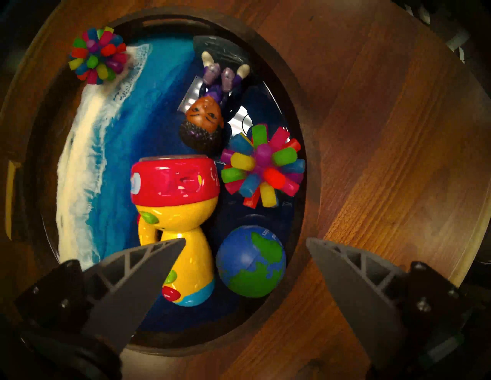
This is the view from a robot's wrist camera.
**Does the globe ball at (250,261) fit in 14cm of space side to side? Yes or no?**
Yes

